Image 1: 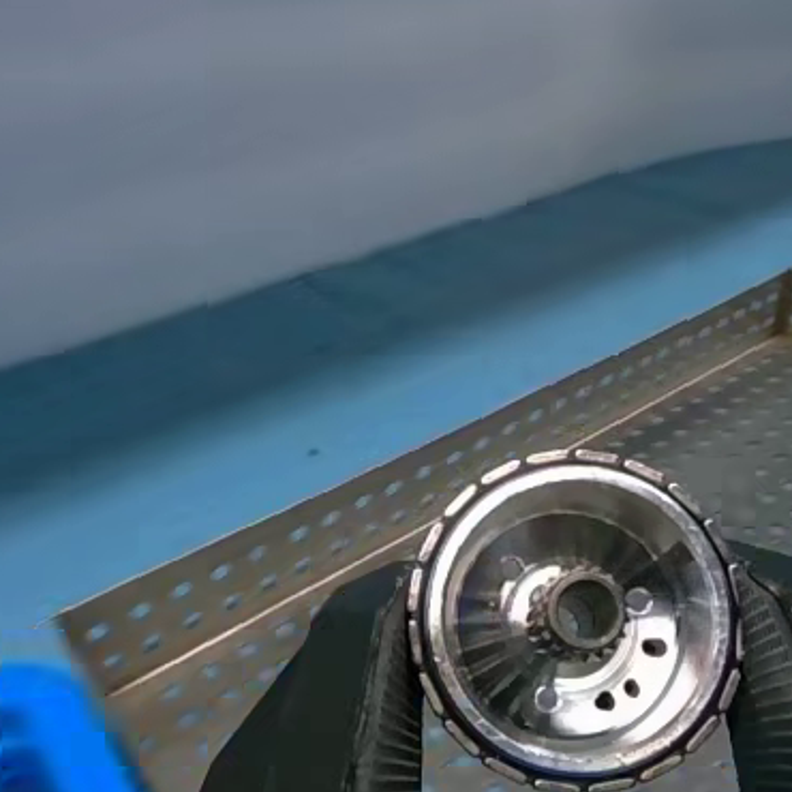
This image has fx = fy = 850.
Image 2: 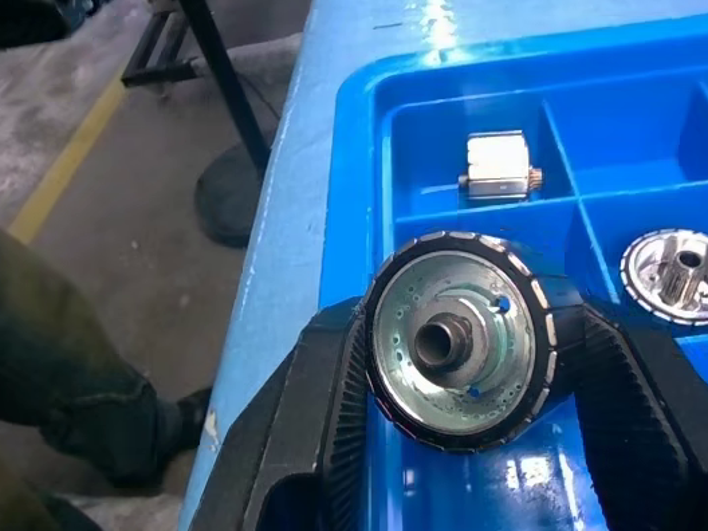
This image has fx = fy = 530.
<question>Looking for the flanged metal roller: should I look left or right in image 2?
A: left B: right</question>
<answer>B</answer>
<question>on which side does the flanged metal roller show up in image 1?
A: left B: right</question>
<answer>B</answer>
